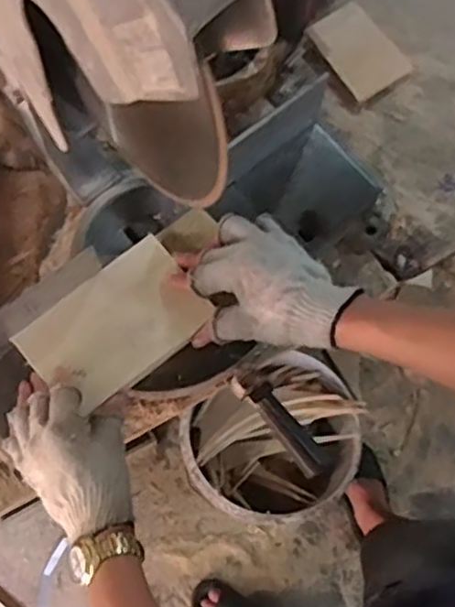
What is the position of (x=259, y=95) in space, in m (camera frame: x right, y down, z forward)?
(0.031, -0.219, 0.790)

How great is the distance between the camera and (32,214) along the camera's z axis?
2.401ft

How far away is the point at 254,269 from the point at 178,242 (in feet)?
0.403

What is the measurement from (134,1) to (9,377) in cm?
43.2

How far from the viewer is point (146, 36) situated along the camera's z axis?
32.2cm

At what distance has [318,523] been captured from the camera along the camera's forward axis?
4.512 ft

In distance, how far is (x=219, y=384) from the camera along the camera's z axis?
0.695 m

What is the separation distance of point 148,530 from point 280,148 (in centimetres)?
91.5

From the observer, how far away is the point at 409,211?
0.769m

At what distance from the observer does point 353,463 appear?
113.7 cm

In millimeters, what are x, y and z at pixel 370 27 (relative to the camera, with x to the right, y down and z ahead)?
(150, -289, 806)

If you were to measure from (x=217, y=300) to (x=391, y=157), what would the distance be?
28.3cm

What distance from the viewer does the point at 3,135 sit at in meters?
0.712

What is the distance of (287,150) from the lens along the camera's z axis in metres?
0.718

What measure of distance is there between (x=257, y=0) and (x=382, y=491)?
46.59 inches

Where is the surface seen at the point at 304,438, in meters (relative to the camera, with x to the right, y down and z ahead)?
(0.072, 0.132, 0.644)

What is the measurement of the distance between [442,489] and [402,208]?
0.835 metres

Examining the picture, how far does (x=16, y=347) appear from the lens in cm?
62.6
